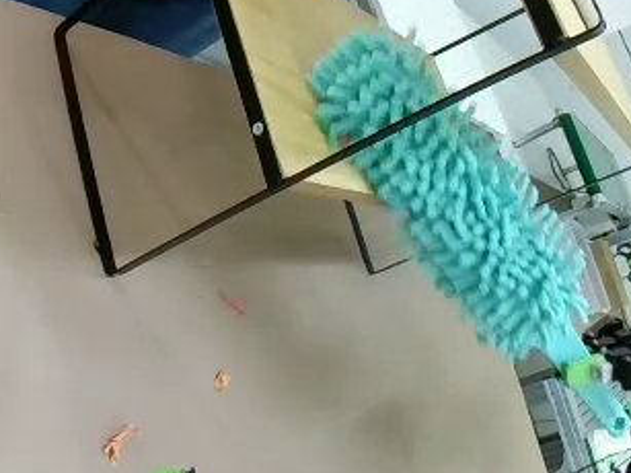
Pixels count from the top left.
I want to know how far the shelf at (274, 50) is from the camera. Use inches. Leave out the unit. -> 18.0
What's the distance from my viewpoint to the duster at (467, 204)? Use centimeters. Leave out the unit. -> 48.9
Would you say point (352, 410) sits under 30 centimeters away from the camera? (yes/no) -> no
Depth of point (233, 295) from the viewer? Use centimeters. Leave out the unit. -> 69.4
